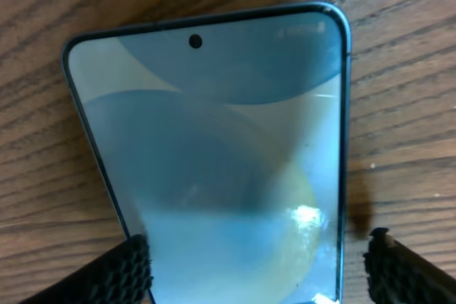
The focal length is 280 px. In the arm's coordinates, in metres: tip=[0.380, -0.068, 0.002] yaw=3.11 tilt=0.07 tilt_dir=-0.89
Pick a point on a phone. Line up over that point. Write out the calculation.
Phone: pixel (211, 93)
Going straight down, the gripper lands at: (248, 249)
Offset right in the image ~ -0.010 m
Offset up in the image ~ 0.054 m
Image right, in the arm's axes = (cos(yaw), sin(yaw)) = (cos(3.11), sin(3.11)) = (-1.000, 0.032)
Image up, in the arm's axes = (-sin(yaw), cos(yaw)) = (-0.032, -1.000)
Move = offset right * image right + offset up * image up = -0.010 * (-1.000, 0.032) + 0.054 * (-0.032, -1.000) = (0.008, -0.054) m
Target = tip + move = (0.380, -0.068) + (0.008, -0.054) = (0.388, -0.122) m
Distance to move = sqrt(0.008**2 + (-0.054)**2) = 0.055 m
Lined up already (within 0.02 m)? 0.055 >= 0.02, so no
